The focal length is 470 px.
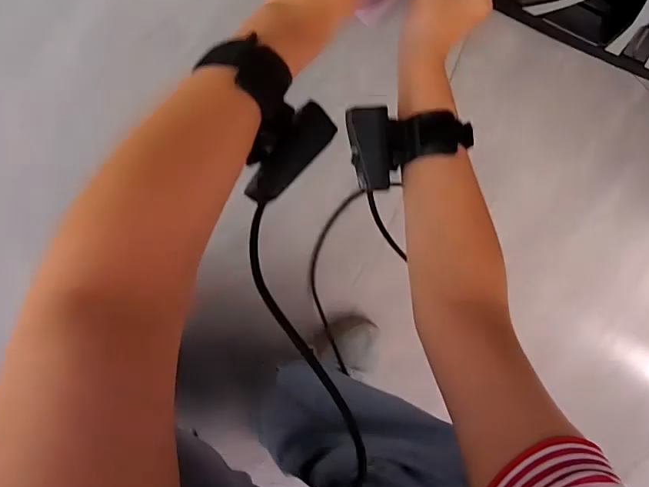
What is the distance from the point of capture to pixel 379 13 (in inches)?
16.83

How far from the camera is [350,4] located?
295mm

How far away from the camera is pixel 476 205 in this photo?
360mm

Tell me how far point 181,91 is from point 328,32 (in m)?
0.12

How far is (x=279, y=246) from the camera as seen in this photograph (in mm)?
547

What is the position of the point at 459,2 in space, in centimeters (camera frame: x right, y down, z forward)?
(10.9, -19.5, 33.9)

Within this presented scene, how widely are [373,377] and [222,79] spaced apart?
0.48 m

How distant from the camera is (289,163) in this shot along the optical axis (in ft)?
0.94

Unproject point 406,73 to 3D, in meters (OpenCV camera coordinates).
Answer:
(0.065, -0.136, 0.360)

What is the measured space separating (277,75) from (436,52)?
0.16 m

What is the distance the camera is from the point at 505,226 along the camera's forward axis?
0.70 metres

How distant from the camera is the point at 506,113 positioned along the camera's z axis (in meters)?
0.58

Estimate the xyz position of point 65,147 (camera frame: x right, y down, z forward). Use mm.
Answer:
(-237, -76, 378)

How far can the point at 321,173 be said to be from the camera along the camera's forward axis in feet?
1.74

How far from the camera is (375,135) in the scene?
36.7 cm

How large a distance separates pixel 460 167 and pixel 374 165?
0.07 metres
